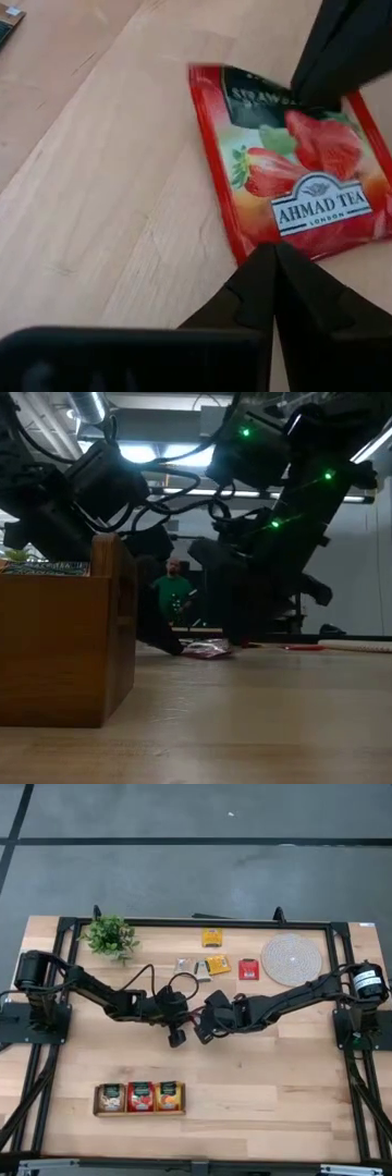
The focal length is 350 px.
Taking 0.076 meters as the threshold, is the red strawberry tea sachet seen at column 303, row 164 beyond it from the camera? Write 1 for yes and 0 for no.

1

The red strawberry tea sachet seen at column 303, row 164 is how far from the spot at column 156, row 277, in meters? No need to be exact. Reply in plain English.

The actual distance between the spot at column 156, row 277 and the red strawberry tea sachet seen at column 303, row 164 is close to 0.05 meters.

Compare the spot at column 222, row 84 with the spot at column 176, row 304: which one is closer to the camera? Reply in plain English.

Of the spot at column 222, row 84 and the spot at column 176, row 304, the one in front from the camera's view is the spot at column 176, row 304.

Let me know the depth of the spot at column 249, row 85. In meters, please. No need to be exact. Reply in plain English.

The distance between the lens and the spot at column 249, row 85 is 0.11 meters.

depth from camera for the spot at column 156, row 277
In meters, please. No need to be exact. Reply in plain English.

The photo places the spot at column 156, row 277 at a depth of 0.09 meters.

